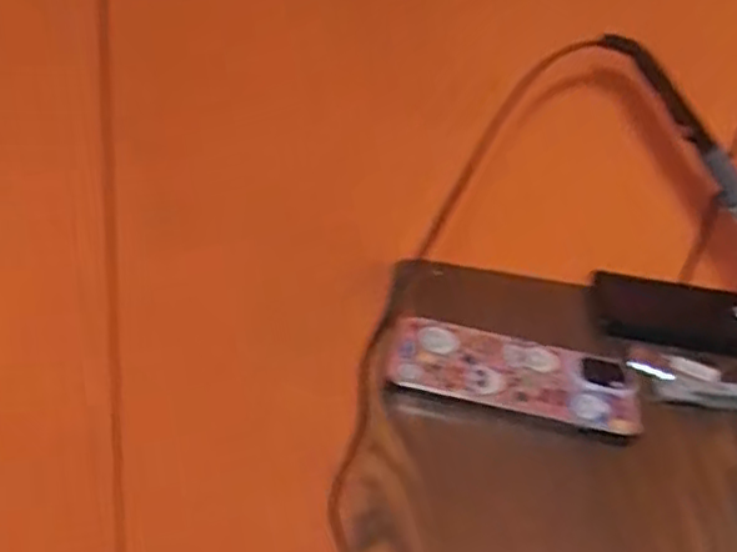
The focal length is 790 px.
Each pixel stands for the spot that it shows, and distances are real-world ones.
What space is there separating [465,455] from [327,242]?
0.184m

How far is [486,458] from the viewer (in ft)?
1.340

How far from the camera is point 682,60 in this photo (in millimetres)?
481

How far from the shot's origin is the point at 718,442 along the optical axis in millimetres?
429

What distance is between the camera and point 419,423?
437mm

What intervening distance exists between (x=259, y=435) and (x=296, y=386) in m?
0.080

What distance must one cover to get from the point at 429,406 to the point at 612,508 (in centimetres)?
11.0

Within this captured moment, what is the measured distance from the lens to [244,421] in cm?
73.1

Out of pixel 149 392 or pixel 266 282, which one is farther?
pixel 149 392

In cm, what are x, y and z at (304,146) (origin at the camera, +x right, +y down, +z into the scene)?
(-3.4, -6.9, 41.9)

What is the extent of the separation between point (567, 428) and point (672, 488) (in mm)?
59

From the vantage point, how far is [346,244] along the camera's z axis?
21.37 inches

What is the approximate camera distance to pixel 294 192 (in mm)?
464

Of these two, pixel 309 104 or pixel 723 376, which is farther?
pixel 723 376

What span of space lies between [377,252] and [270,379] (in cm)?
18.8

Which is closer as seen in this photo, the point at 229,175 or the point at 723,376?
the point at 229,175

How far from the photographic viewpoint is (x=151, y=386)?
0.698 meters

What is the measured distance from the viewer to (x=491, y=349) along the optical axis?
0.463 metres

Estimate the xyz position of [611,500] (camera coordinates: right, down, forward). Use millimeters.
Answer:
(119, 110, 385)

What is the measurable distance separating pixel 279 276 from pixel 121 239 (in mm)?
113

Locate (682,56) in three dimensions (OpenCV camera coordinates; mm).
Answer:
(191, -133, 479)

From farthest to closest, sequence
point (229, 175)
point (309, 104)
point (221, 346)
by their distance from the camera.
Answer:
point (221, 346)
point (229, 175)
point (309, 104)

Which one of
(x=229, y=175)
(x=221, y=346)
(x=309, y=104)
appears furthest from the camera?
(x=221, y=346)
